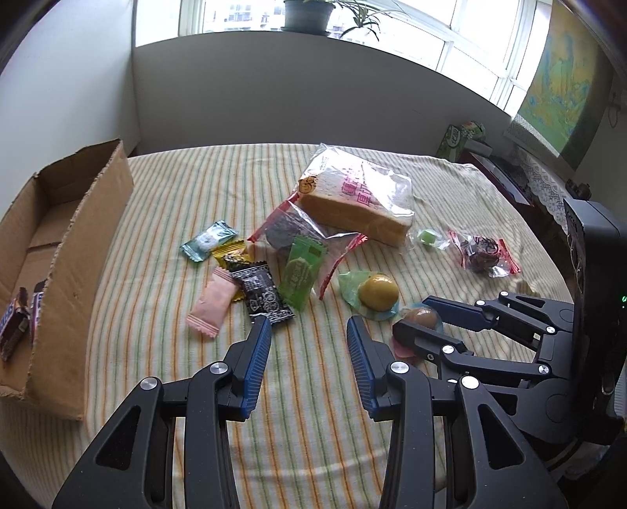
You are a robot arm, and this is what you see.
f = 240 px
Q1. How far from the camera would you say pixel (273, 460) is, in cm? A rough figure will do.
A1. Looks like 10 cm.

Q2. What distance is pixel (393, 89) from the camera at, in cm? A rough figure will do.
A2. Pixel (393, 89) sits about 60 cm away.

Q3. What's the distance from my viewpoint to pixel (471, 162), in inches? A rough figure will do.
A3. Roughly 27 in from the viewpoint.

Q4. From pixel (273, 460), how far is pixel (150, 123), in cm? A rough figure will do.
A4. I'd say 81 cm.

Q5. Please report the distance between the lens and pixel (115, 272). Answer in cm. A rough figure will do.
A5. It's 15 cm away.

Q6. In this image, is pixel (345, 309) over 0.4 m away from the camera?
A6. No.

